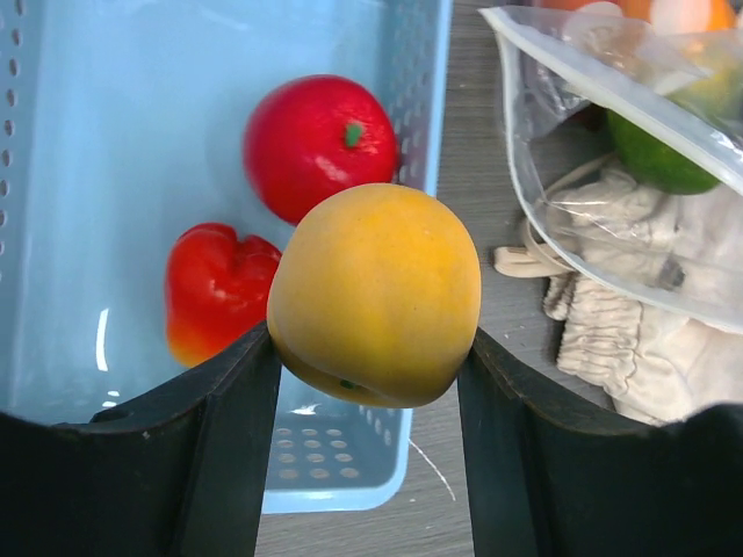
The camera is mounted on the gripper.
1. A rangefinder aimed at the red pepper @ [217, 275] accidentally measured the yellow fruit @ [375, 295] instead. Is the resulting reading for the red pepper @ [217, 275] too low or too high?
too low
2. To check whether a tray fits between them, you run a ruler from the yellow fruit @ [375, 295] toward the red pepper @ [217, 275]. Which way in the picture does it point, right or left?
left
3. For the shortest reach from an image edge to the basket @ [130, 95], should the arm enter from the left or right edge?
left
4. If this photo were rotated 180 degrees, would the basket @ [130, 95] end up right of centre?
yes
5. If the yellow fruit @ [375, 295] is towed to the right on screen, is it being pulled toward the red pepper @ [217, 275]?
no
